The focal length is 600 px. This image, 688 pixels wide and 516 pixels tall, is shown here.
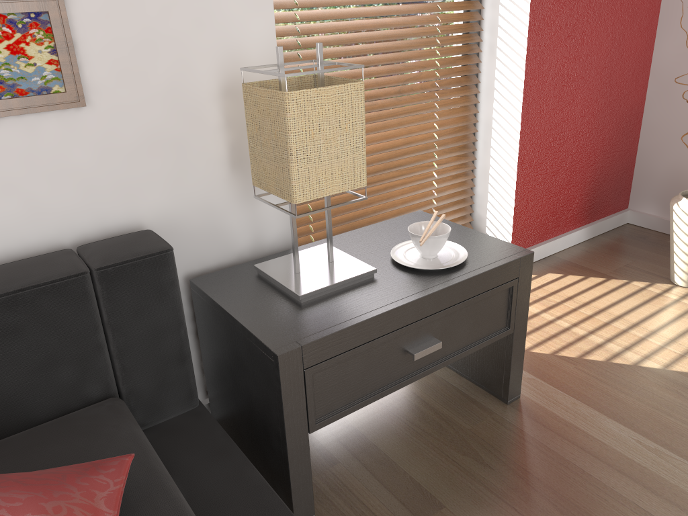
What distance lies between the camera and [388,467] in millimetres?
1368

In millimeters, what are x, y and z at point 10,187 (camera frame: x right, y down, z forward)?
(-626, -132, 1118)

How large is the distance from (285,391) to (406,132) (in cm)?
119

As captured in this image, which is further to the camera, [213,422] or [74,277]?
[213,422]

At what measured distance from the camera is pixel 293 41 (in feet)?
5.50

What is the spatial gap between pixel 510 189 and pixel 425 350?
112 centimetres

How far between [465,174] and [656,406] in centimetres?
107

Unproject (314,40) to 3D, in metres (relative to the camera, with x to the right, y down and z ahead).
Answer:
(-0.09, -0.62, 1.71)

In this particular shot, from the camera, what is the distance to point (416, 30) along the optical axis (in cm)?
192

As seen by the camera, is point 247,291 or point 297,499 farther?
point 247,291

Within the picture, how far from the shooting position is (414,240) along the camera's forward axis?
4.46 feet

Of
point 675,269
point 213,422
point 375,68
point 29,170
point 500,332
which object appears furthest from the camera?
point 675,269

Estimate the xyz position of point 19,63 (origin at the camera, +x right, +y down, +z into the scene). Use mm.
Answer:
(-579, -347, 1064)

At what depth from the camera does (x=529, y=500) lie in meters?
1.26

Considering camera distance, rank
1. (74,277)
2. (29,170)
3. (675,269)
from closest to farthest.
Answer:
1. (74,277)
2. (29,170)
3. (675,269)

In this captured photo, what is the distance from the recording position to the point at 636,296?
206 centimetres

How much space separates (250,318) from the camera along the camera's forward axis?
3.83ft

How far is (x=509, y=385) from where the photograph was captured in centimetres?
153

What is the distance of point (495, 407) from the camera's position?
1550 millimetres

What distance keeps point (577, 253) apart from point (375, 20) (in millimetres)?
1252

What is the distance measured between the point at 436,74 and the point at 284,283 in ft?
3.61

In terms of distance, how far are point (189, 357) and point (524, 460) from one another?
0.79 meters

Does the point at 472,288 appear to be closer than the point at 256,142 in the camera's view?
No
